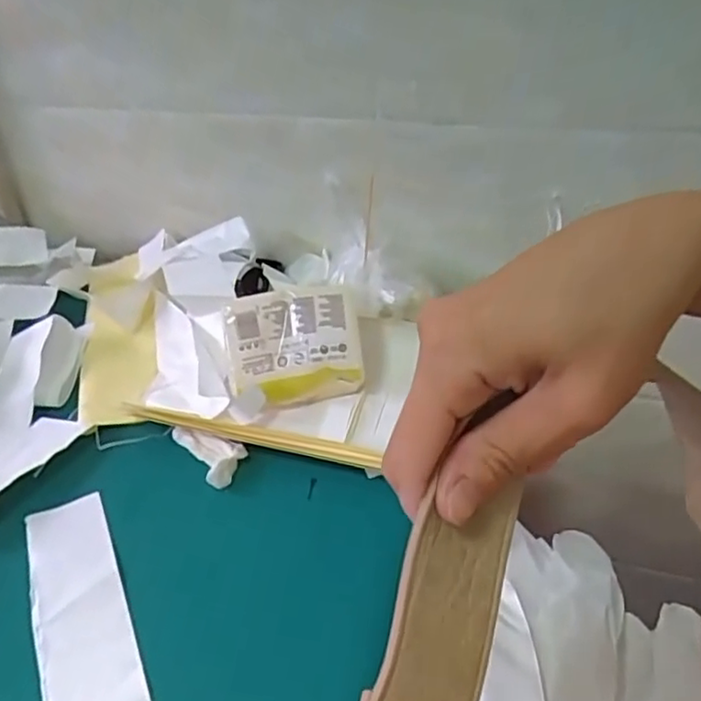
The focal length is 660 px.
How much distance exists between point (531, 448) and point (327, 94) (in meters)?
0.519

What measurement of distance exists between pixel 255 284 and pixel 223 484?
278mm

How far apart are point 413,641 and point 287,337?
423 mm

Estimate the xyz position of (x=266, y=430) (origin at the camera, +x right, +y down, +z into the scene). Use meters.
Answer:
(-0.073, 0.070, 0.574)

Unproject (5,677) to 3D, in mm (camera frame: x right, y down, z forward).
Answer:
(-222, 210, 423)

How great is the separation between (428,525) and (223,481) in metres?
0.361

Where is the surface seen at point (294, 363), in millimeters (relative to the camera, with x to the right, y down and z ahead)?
(-51, 12, 597)

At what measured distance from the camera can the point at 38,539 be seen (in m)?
0.510

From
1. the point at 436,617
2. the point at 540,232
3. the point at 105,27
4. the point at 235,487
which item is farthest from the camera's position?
the point at 105,27

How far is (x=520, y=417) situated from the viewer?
206 mm

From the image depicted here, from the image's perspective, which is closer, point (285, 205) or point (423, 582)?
point (423, 582)

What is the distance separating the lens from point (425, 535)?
8.20 inches

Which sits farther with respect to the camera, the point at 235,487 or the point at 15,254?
the point at 15,254

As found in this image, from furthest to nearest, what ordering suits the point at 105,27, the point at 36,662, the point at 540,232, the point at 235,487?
1. the point at 105,27
2. the point at 540,232
3. the point at 235,487
4. the point at 36,662

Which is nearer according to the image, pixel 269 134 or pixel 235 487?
pixel 235 487

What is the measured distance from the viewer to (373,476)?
0.542 m

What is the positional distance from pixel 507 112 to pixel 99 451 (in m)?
0.477

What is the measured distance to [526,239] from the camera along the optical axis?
682mm

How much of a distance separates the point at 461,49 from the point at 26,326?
0.519 m

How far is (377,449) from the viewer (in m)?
0.551

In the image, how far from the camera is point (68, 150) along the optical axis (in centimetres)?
77.9

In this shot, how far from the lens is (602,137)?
22.60 inches

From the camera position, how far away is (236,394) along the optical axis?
59.3 centimetres
